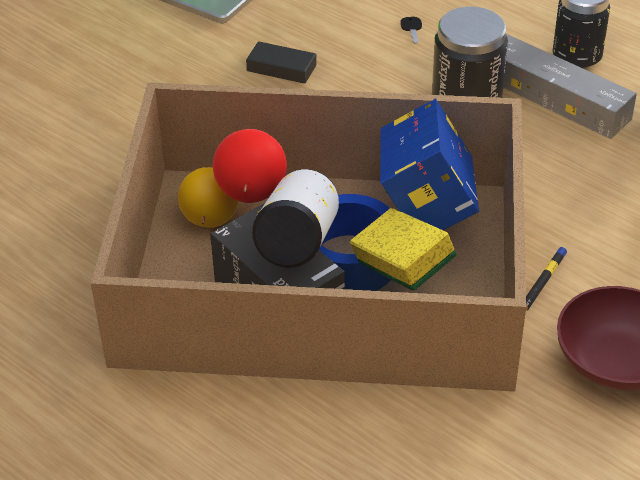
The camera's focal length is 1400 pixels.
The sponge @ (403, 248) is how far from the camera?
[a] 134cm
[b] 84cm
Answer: [a]
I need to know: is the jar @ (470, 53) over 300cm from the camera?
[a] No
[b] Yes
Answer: [a]
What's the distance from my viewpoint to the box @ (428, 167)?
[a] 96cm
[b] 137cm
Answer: [b]
